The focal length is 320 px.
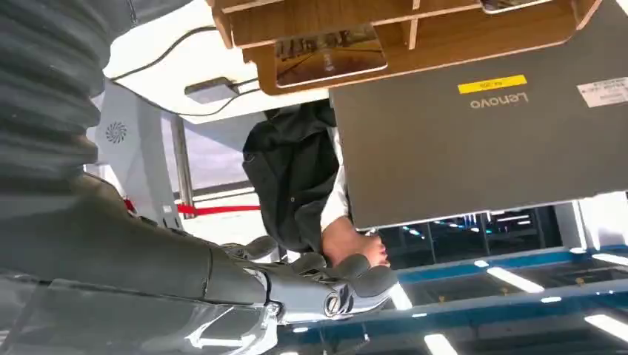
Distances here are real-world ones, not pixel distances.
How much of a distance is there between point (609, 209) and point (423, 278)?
3.11 meters

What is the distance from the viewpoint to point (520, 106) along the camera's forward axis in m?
0.34

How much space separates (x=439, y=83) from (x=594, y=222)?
6.49 meters

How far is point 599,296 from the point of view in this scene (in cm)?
363.1

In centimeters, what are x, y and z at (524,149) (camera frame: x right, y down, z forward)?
(21.5, -3.1, 32.4)

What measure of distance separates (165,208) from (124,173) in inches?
9.18

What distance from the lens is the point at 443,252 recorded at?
18.531ft

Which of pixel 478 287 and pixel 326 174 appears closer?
pixel 326 174

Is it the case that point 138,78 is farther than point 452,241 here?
No

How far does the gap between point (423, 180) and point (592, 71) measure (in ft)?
0.76

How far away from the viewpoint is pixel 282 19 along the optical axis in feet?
0.59

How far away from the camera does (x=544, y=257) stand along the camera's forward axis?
527.6cm

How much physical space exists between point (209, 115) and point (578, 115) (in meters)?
0.54

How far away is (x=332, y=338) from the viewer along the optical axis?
364.4cm

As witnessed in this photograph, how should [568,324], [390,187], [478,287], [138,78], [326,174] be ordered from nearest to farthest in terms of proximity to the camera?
[390,187] < [138,78] < [326,174] < [568,324] < [478,287]

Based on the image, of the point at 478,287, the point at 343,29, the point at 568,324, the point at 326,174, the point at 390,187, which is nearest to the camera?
the point at 343,29

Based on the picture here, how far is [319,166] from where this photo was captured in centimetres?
88.2

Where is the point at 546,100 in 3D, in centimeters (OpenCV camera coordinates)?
(25.2, -8.5, 34.3)

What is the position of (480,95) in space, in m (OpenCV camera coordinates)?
(0.186, -0.094, 0.356)

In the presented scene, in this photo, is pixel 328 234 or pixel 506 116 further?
pixel 328 234

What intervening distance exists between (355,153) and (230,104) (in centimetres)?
33.4

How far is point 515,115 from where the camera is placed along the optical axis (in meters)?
0.34

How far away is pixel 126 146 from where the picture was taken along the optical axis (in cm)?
140.2
